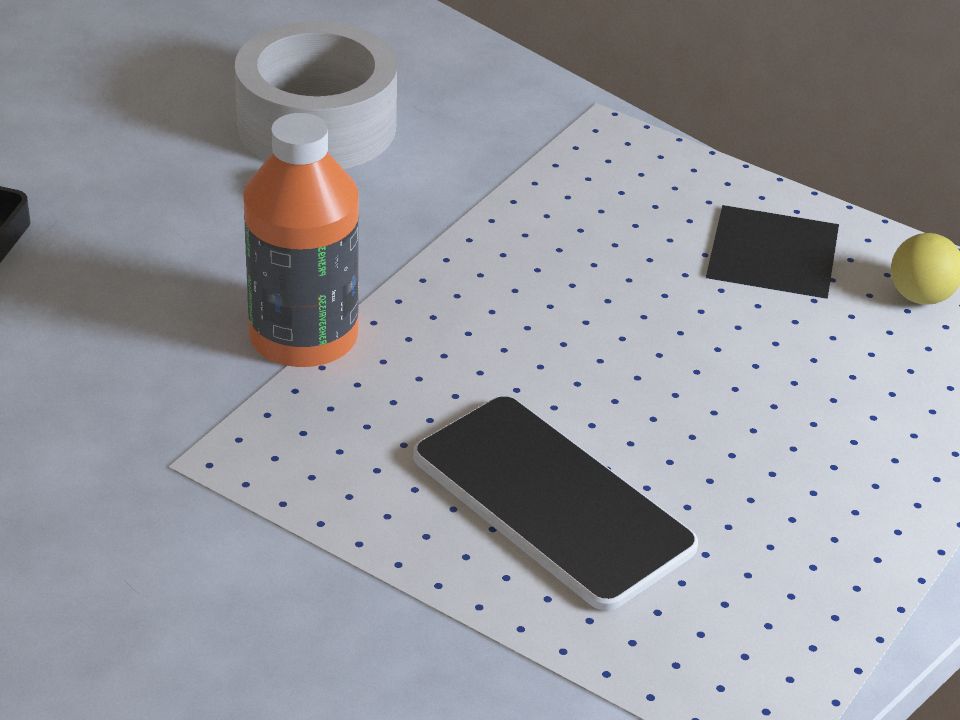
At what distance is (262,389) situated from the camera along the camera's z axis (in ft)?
3.747

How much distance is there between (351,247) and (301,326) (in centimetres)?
5.4

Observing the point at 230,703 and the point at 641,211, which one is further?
the point at 641,211

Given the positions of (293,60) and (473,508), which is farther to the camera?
(293,60)

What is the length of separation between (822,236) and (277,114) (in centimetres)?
35.0

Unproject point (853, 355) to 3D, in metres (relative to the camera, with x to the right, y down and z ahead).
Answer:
(0.218, -0.003, 1.186)

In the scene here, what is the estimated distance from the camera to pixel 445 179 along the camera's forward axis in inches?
51.36

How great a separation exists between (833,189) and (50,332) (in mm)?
697

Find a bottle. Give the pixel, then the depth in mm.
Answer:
[302, 248], 1103 mm

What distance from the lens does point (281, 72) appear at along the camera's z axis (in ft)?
4.433

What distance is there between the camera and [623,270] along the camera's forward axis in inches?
48.75

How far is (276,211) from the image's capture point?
109.5 centimetres

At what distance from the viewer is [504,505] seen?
1068 millimetres

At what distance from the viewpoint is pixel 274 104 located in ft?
4.194

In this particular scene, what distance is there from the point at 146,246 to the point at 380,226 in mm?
144

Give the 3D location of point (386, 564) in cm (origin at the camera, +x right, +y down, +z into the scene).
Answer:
(-4.8, 10.5, 104.4)

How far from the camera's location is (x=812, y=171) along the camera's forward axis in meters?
1.621
